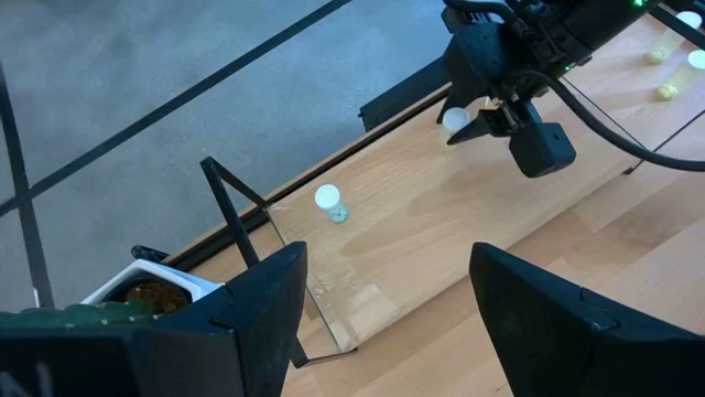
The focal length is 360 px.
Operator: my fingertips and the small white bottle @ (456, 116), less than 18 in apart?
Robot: Yes.
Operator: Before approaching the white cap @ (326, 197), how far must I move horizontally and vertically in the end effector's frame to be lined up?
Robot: Move 4.2 cm left and 6.9 cm down.
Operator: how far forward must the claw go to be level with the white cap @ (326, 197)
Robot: 25.7 cm along the approach axis.
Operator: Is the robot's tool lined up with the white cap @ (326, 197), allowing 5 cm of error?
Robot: No.
